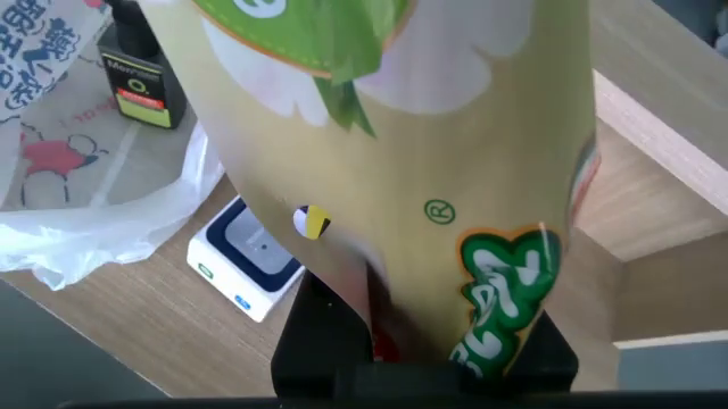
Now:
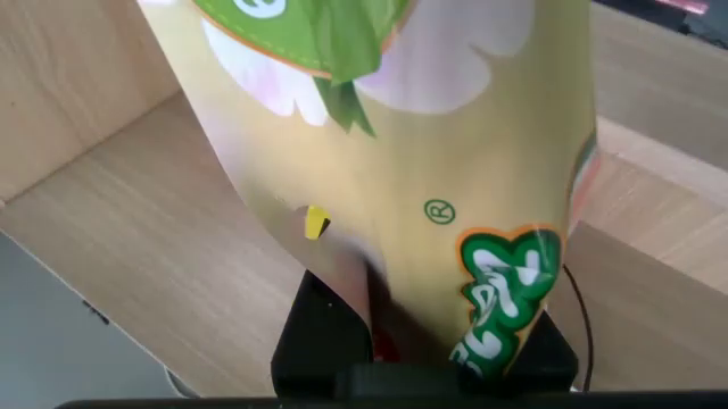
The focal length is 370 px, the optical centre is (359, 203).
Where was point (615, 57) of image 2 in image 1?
out of view
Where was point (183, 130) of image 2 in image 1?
out of view
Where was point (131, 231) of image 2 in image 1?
out of view
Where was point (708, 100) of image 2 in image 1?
out of view
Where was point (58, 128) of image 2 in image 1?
out of view
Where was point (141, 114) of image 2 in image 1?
out of view
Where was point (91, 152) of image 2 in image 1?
out of view
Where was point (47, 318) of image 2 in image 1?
out of view
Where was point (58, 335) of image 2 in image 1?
out of view
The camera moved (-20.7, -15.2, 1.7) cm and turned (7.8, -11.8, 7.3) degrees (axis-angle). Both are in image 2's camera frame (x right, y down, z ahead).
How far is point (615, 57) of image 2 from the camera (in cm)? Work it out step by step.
In image 1: out of view, so can't triangulate
Depth by eye ≈ 28.2 cm
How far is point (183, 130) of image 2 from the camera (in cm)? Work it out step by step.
In image 1: out of view, so can't triangulate
Depth by eye ≈ 54.6 cm
